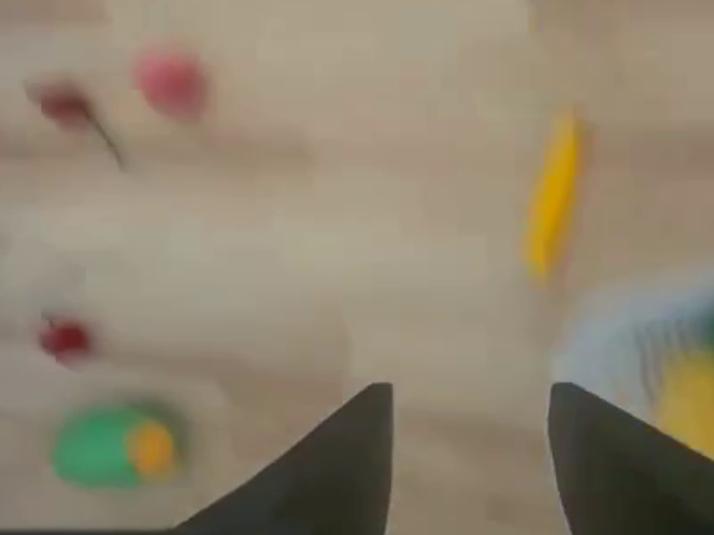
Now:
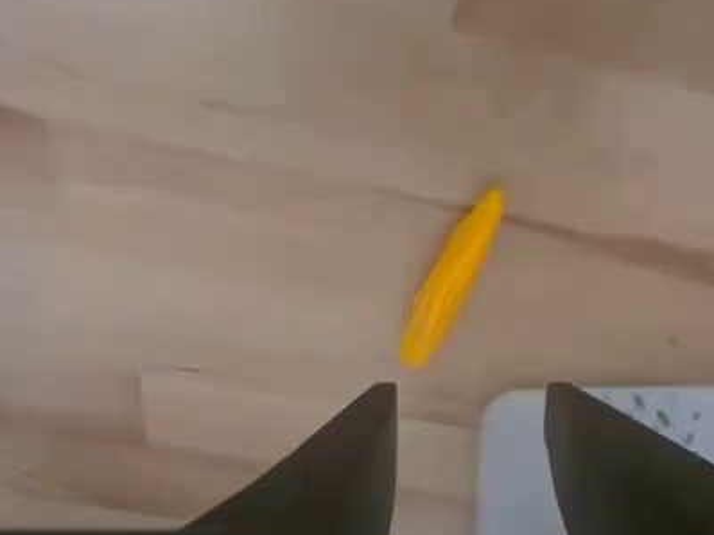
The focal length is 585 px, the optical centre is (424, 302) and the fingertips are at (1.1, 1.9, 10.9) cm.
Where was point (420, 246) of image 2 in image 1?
[527, 177]
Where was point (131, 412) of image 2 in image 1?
[337, 357]
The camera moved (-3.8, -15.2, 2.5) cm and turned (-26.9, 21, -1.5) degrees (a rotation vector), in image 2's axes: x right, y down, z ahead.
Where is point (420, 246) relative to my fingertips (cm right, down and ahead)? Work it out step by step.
Match in image 1: (527, 177)
Lens distortion: small
Corrected for the turn = (527, 177) rotated by (26.9, -21, 1.5) degrees = (313, -174)
Parallax in y = -174 − 246 = -420 px
Pixels from centre = -174 − 302 = -476 px
Depth = (focal length × move down − pixels from centre × move ahead) ÷ parallax = (585 × (-15.2) − (-476) × 2.5) ÷ (-420) = (-8892 − (-1190)) ÷ (-420) = -7702 ÷ (-420) = 18.3 cm
Right of the camera = (x − centre x) × depth ÷ focal length = (420 − 424) × 18.3 ÷ 585 = -0.1 cm
Down from the camera = (y − centre y) × depth ÷ focal length = (246 − 302) × 18.3 ÷ 585 = -1.8 cm
Offset = (right, down, depth) − fingertips = (-0.1, -1.8, 18.3) − (1.1, 1.9, 10.9) = (-1.2, -3.7, 7.4) cm
If I closed now, would that point be between the fingertips? no
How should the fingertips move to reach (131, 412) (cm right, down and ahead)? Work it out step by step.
Match in image 1: (337, 357)
Lens distortion: small
Corrected for the turn = (337, 357) rotated by (26.9, -21, 1.5) degrees = (74, 48)
Parallax in y = 48 − 412 = -364 px
Pixels from centre = 48 − 302 = -254 px
Depth = (focal length × move down − pixels from centre × move ahead) ÷ parallax = (585 × (-15.2) − (-254) × 2.5) ÷ (-364) = (-8892 − (-635)) ÷ (-364) = -8257 ÷ (-364) = 22.7 cm
Right of the camera = (x − centre x) × depth ÷ focal length = (131 − 424) × 22.7 ÷ 585 = -11.4 cm
Down from the camera = (y − centre y) × depth ÷ focal length = (412 − 302) × 22.7 ÷ 585 = 4.3 cm
Offset = (right, down, depth) − fingertips = (-11.4, 4.3, 22.7) − (1.1, 1.9, 10.9) = (-12.5, 2.4, 11.8) cm
If I closed now, would that point be between the fingertips? no
